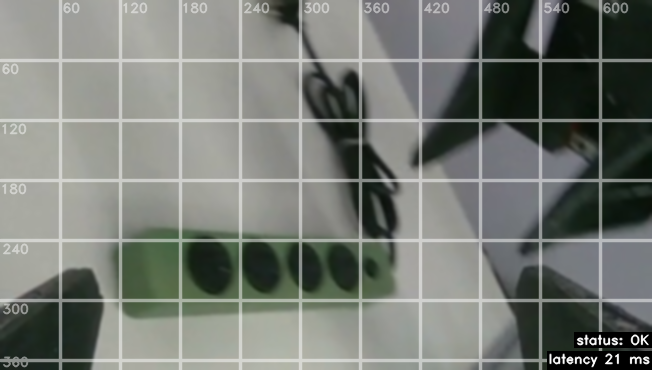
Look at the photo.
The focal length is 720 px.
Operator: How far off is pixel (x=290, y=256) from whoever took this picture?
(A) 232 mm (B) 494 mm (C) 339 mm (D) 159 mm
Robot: (B)
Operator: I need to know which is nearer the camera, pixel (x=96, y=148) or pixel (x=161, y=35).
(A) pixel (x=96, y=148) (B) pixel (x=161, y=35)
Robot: (A)
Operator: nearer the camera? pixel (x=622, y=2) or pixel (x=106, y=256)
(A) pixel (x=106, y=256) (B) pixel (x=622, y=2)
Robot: (B)
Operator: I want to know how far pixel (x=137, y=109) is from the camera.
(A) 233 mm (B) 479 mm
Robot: (B)
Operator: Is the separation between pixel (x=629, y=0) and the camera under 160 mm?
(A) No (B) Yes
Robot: (A)
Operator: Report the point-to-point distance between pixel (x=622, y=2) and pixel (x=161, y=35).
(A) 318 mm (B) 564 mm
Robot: (A)
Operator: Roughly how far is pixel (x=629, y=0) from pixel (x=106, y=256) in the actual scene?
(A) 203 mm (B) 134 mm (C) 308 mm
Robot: (C)
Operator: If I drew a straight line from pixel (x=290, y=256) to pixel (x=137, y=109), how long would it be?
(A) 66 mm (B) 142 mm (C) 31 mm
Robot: (B)
